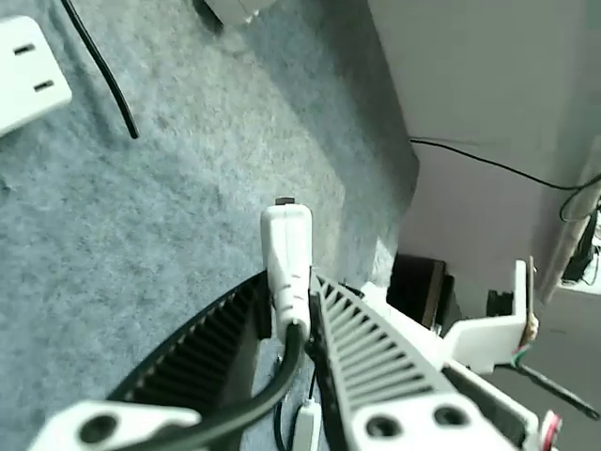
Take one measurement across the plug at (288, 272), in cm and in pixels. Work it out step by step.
True span ≈ 1.2 cm
Opposite edges: (267, 272), (310, 272)
Span in the image = 310 − 267 = 43 px
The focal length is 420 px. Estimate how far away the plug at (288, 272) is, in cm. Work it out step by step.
Depth = focal length × true span ÷ span in the image = 420 × 1.2 ÷ 43 = 11.7 cm
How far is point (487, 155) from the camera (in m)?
0.618
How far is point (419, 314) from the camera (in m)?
1.081
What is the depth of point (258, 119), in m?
0.315
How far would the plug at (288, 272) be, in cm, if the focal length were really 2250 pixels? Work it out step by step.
Depth = focal length × true span ÷ span in the image = 2250 × 1.2 ÷ 43 = 62.8 cm
